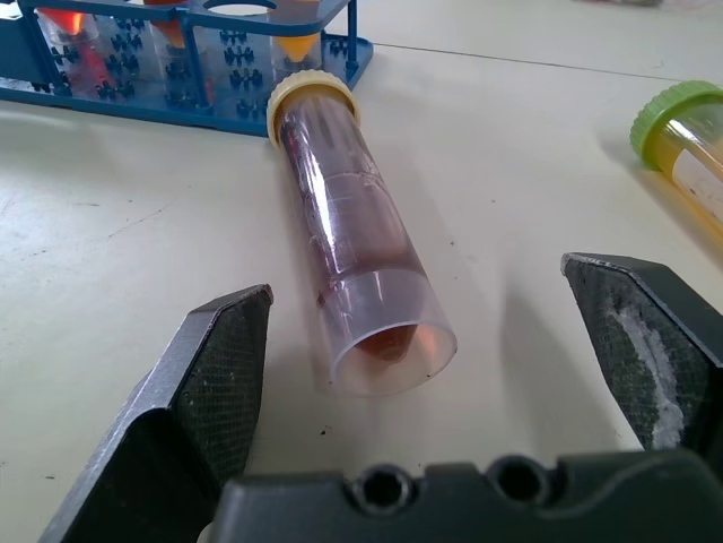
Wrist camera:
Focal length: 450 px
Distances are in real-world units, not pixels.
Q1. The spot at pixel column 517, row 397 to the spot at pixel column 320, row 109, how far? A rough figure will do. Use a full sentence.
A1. The spot at pixel column 517, row 397 and the spot at pixel column 320, row 109 are 11 centimetres apart.

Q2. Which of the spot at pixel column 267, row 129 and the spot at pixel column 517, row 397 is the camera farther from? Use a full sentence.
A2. In this photo, of the spot at pixel column 267, row 129 and the spot at pixel column 517, row 397, the more distant one is the spot at pixel column 267, row 129.

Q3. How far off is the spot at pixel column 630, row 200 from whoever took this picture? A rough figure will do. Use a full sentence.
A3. The camera sees the spot at pixel column 630, row 200 at a depth of 17 centimetres.

